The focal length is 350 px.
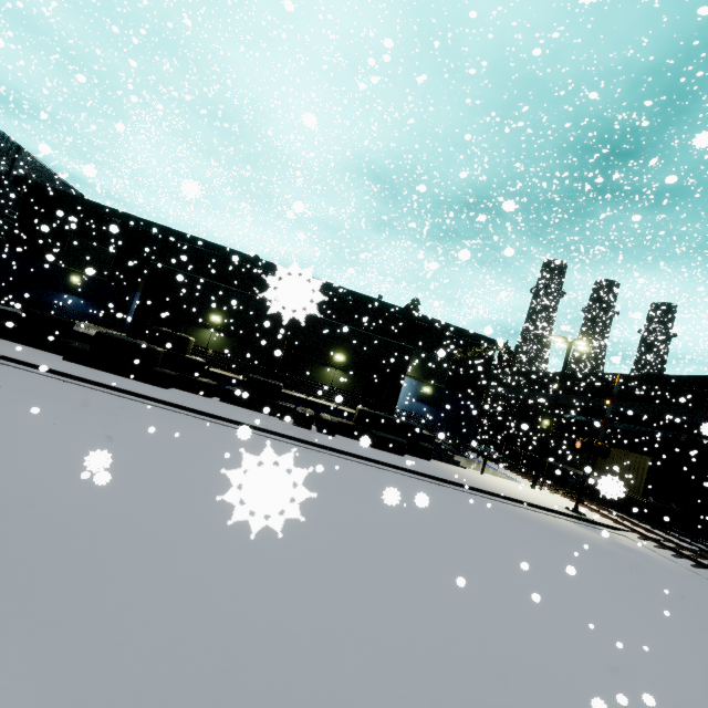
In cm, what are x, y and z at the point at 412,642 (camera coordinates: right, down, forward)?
(85, 422, 519)

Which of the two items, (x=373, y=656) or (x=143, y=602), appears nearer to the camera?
(x=143, y=602)

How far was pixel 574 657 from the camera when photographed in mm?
6051

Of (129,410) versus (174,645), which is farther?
(129,410)

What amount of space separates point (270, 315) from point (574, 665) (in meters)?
20.2

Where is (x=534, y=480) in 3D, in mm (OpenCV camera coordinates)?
(11464, 8028, 22438)

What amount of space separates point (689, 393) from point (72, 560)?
3569 centimetres

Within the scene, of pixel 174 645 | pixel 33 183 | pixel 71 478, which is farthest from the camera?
pixel 33 183

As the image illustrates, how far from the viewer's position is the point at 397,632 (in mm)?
5309

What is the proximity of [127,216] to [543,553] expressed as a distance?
34.0 m

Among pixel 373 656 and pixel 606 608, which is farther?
pixel 606 608

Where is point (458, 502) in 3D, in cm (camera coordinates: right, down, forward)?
(420, 598, 1423)

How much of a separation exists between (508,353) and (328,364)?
42834 mm

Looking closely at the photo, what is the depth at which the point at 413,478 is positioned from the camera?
16.1 metres

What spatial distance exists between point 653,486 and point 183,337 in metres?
30.1

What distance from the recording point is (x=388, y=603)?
5957 millimetres

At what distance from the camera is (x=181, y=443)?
11055 millimetres

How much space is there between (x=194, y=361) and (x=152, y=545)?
579 inches

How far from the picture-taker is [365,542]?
8.02 metres

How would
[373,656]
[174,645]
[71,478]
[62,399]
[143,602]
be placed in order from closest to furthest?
[174,645] → [143,602] → [373,656] → [71,478] → [62,399]

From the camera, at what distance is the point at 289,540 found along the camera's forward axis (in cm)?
706

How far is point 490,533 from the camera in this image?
1148 cm

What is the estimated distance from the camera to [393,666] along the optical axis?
4.61 meters
